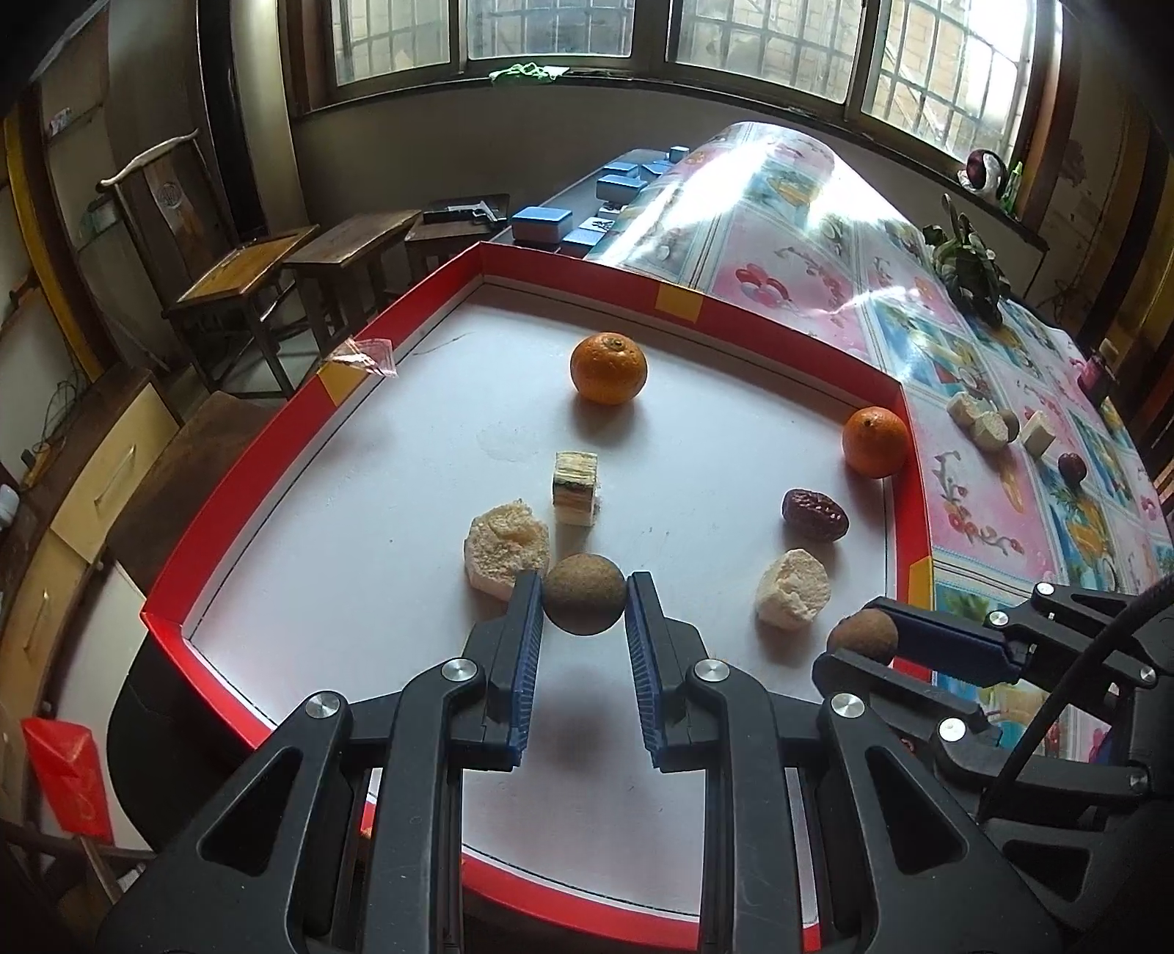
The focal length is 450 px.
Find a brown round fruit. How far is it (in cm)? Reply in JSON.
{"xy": [585, 593], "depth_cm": 11.2}
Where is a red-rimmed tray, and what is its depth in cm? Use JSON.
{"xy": [221, 500], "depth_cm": 13.1}
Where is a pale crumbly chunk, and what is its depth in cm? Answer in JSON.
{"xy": [507, 541], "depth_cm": 13.8}
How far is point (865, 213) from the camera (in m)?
0.395
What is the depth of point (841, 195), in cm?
38.6
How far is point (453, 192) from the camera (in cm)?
127.4
